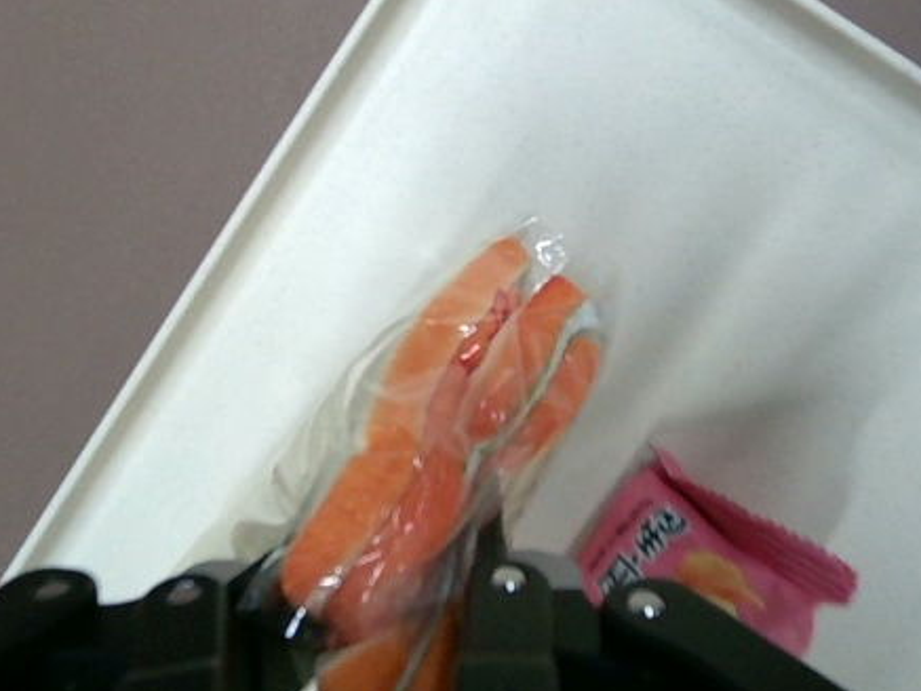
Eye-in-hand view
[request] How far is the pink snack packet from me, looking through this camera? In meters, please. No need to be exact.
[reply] 0.19
